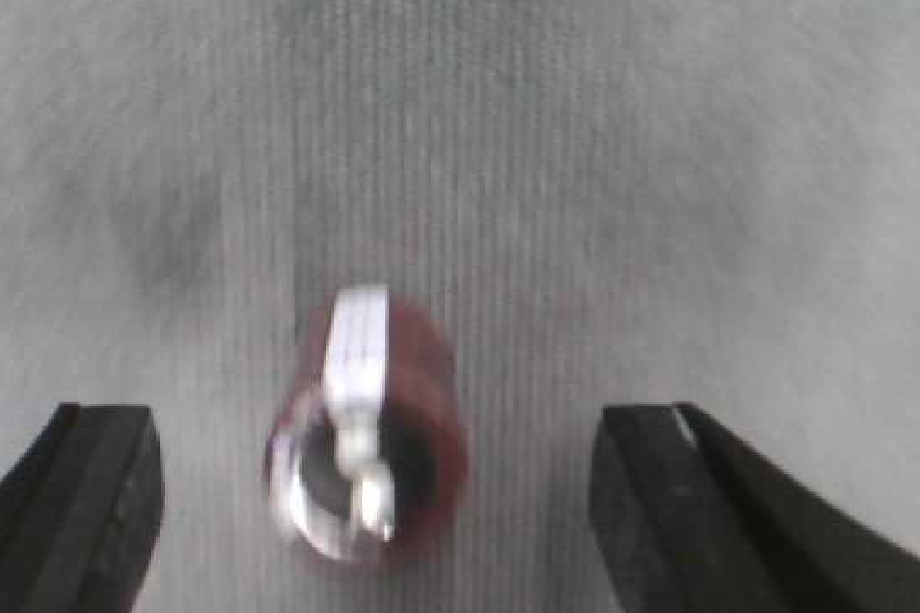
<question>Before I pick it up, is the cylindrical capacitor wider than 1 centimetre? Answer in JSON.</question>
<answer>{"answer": true}</answer>
